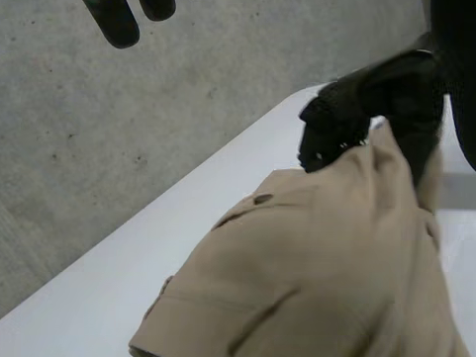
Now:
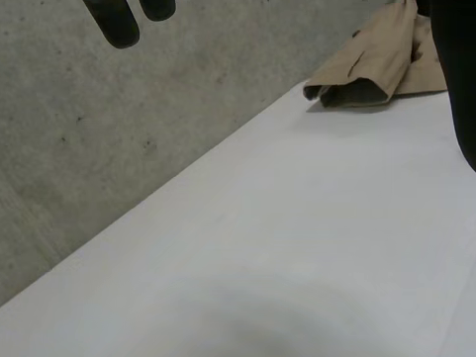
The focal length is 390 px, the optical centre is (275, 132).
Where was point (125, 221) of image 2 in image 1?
[116, 236]
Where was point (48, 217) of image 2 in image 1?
[40, 234]
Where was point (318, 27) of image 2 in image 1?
[307, 39]
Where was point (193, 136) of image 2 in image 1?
[184, 151]
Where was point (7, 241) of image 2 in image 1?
out of view
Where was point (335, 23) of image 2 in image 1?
[325, 35]
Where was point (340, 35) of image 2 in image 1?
[330, 46]
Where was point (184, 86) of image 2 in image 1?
[175, 101]
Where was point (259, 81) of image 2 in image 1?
[249, 94]
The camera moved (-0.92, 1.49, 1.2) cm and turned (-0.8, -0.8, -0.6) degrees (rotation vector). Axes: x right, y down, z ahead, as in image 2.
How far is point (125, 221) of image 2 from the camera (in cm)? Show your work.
In image 1: (116, 236)
Lens distortion: small
With the camera's turn undone = (116, 236) rotated by (0.8, 0.8, 0.6) degrees = (122, 228)
Shift in y = 228 - 221 = 7 px, too small to triangulate
Estimated depth ≈ 60.3 cm
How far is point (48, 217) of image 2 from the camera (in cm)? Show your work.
In image 1: (40, 234)
Lens distortion: small
With the camera's turn undone = (40, 234) rotated by (0.8, 0.8, 0.6) degrees = (47, 225)
Shift in y = 225 - 217 = 8 px, too small to triangulate
Estimated depth ≈ 56.1 cm
